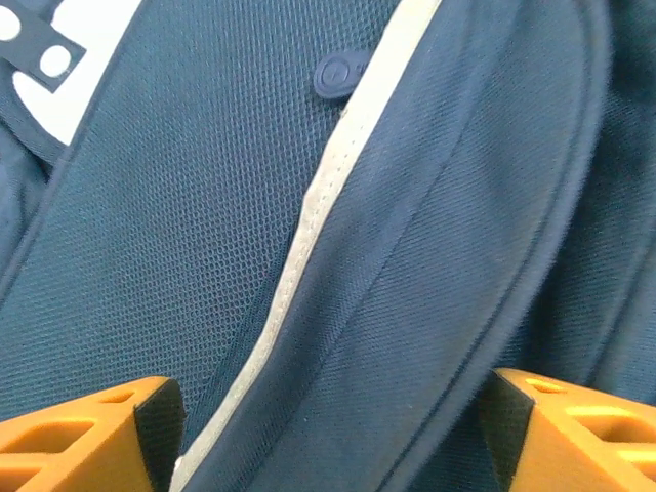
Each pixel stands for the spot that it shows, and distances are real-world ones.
> What's the distance between pixel (596, 423) and pixel (199, 243)? Roughly is fine. Don't use digits.
four inches
> What's the distance between pixel (585, 254) and pixel (148, 200)? Roughly is fine. Don't use digits.
five inches
> What's the distance between pixel (222, 279) and pixel (21, 43)? Roughly is fine. Don't use digits.
seven inches
> How far is pixel (251, 302) from where the picture was taken? Roughly is fine. Don't use digits.
five inches
